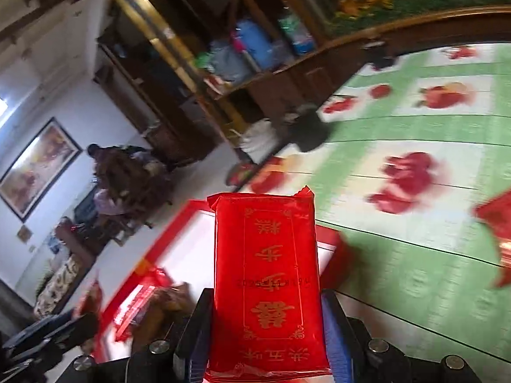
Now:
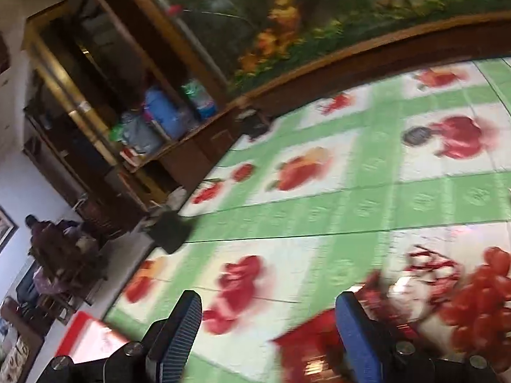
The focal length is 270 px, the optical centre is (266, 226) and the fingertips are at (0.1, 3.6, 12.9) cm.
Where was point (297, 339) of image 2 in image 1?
out of view
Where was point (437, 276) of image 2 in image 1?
out of view
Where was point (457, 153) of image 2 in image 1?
out of view
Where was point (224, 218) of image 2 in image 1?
[371, 123]
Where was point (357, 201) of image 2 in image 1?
[506, 125]
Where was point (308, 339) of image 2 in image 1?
out of view
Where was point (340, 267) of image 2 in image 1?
[507, 167]
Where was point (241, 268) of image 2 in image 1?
[408, 161]
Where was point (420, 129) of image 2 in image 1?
out of view
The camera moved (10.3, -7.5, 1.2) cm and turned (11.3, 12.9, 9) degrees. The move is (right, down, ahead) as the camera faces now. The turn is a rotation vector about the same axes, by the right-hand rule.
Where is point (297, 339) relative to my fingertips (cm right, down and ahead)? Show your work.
Match in image 1: out of view, so can't triangulate
Depth ~ 14.1 cm
Right of the camera ~ 1.7 cm
Down from the camera ~ 6.4 cm
From the fingertips = (right, down, depth) - fingertips = (1.7, 6.4, 14.1) - (0.1, 3.6, 12.9) = (1.6, 2.8, 1.2) cm
Between the fingers? no
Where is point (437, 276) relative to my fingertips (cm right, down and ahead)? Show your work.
Match in image 1: out of view, so can't triangulate
Depth ~ 14.4 cm
Right of the camera ~ 10.8 cm
Down from the camera ~ 3.2 cm
From the fingertips = (right, down, depth) - fingertips = (10.8, 3.2, 14.4) - (0.1, 3.6, 12.9) = (10.7, -0.4, 1.5) cm
Between the fingers? no
